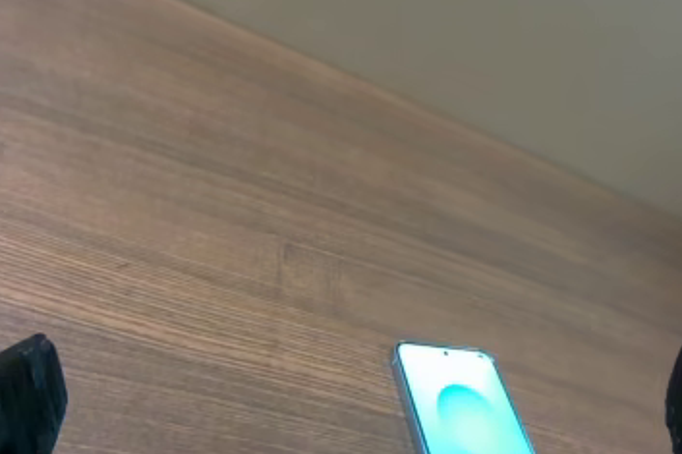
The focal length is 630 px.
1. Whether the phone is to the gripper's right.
yes
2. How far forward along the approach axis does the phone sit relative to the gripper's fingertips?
roughly 15.1 cm
